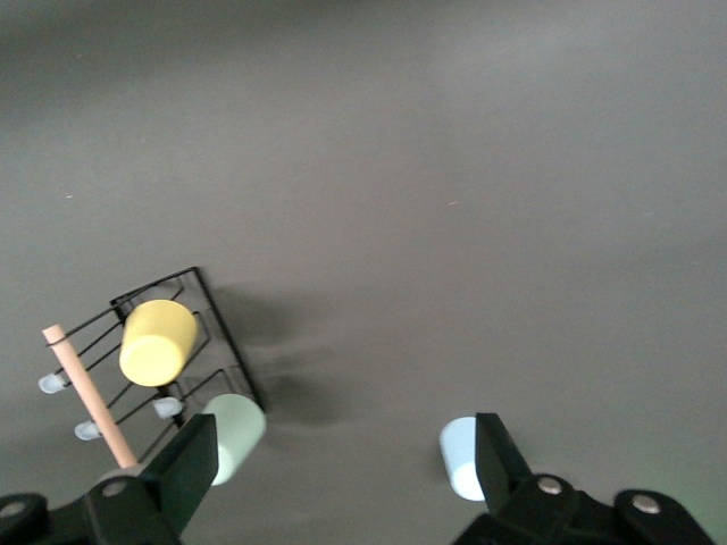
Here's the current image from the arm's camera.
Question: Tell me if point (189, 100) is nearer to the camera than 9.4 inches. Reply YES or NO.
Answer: NO

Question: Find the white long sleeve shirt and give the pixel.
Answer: no white long sleeve shirt in view

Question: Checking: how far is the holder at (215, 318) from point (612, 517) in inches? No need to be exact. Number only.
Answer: 22

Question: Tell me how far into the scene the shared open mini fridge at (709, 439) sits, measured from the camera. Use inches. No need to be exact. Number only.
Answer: shared open mini fridge not visible

